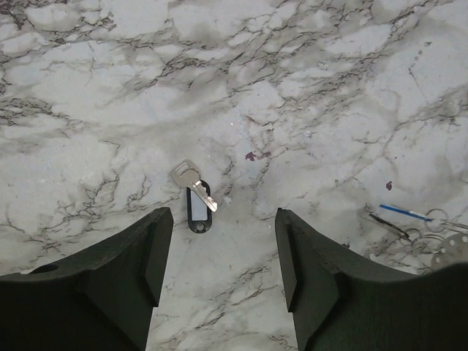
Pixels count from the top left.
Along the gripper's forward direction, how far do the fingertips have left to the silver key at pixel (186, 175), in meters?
The silver key at pixel (186, 175) is 0.087 m ahead.
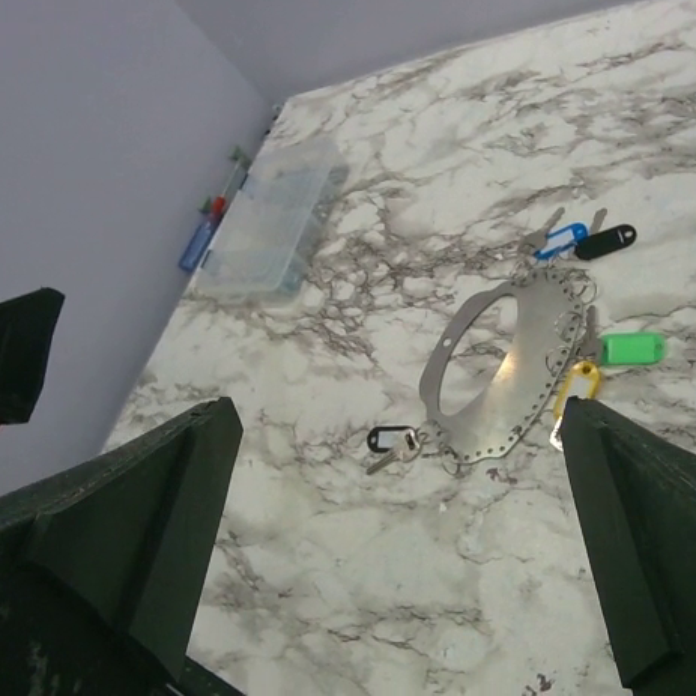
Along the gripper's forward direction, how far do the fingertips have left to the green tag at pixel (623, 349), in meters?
The green tag at pixel (623, 349) is 0.179 m ahead.
